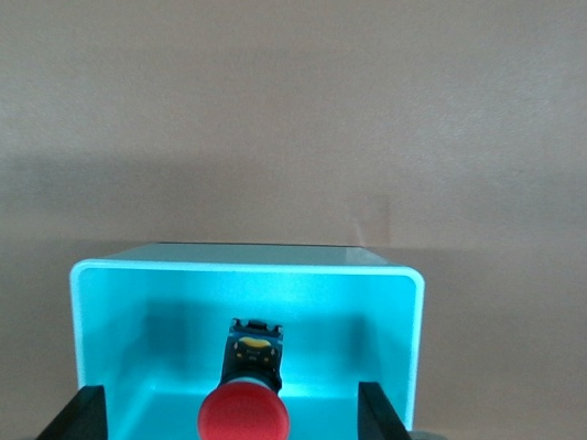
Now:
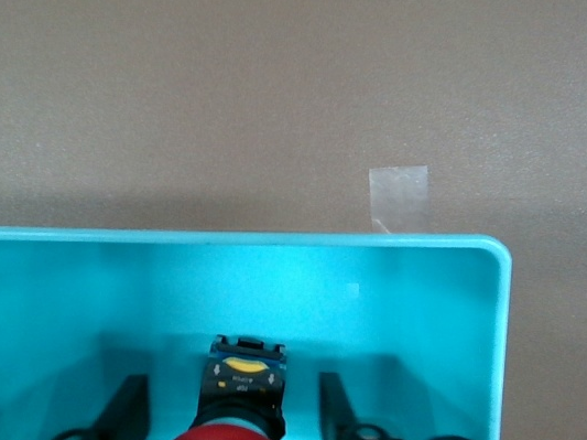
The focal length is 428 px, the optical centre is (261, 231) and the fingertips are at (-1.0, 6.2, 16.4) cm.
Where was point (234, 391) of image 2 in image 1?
[248, 360]
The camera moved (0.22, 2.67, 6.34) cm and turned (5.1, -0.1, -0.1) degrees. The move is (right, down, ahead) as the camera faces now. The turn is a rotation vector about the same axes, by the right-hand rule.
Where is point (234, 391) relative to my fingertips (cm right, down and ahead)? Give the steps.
In image 1: (248, 360)
Lens distortion: small
Without the rotation = (248, 360) rotated by (-5.1, 0.1, 0.1) degrees = (248, 403)
Disparity in x = 248 - 234 = 14 px
Pixels from centre = 248 - 261 = -13 px
Depth = (focal length · move right - pixels from centre · move ahead) / disparity = (428 · 0.22 - (-13) · 6.34) / 14 = (94.16 - (-82.42)) / 14 = 176.58 / 14 = 12.6 cm
Right of the camera = (x - centre x) · depth / focal length = (234 - 261) · 12.6 / 428 = -0.8 cm
Down from the camera = (y - centre y) · depth / focal length = (391 - 231) · 12.6 / 428 = 4.7 cm
Offset = (right, down, depth) - fingertips = (-0.8, 4.7, 12.6) - (-1.0, 6.2, 16.4) = (0.2, -1.5, -3.8) cm
If I closed now, would that point be between the fingertips? no
